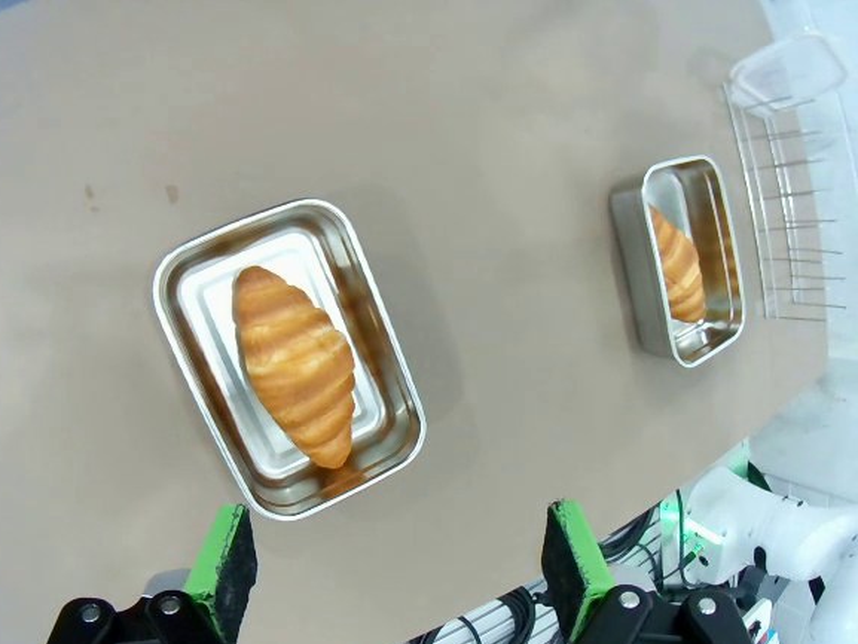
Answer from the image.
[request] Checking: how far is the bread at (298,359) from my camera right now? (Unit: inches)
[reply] 12.9 in
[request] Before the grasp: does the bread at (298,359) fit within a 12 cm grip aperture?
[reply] yes
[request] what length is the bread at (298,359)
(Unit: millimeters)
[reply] 126 mm
